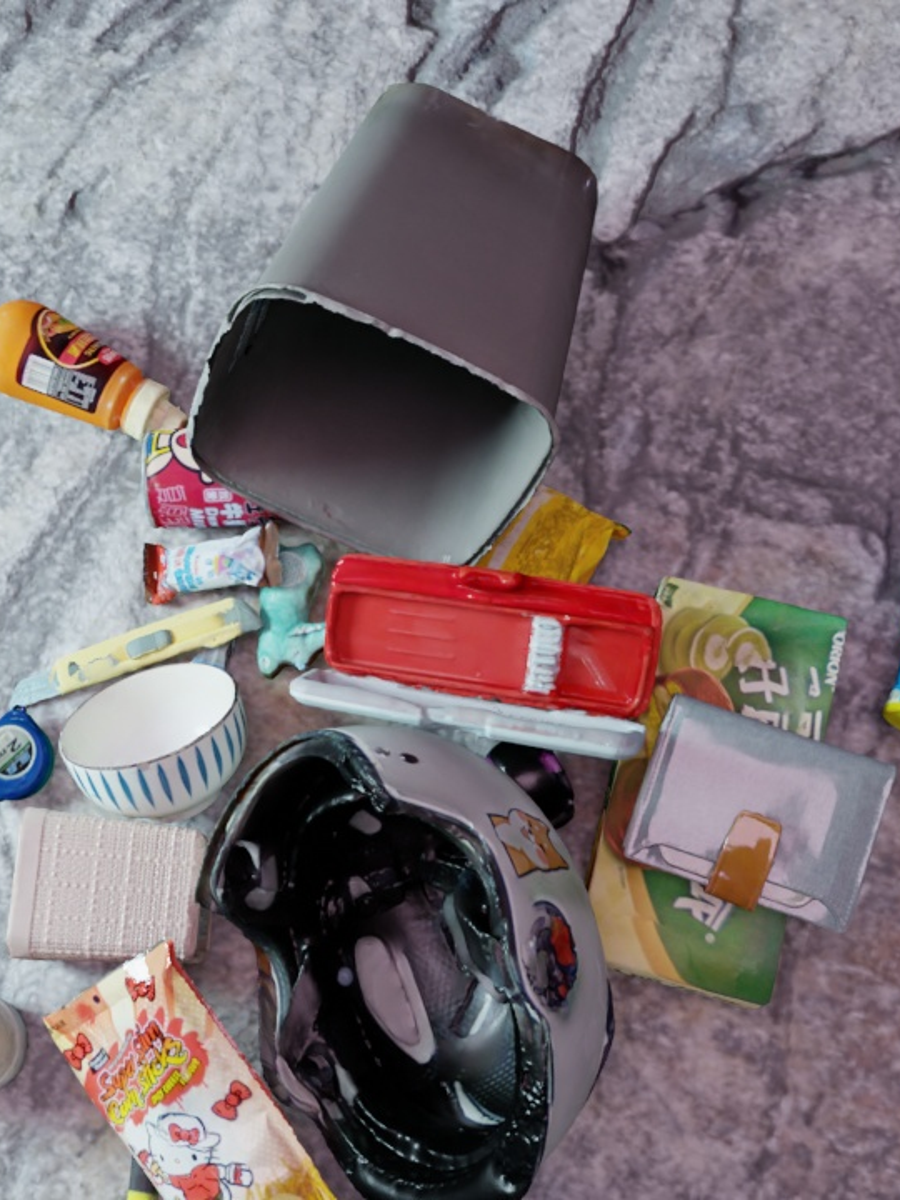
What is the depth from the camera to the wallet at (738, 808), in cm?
86.5
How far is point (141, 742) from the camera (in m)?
0.921
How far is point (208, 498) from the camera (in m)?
0.973
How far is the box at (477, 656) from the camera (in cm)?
88.2
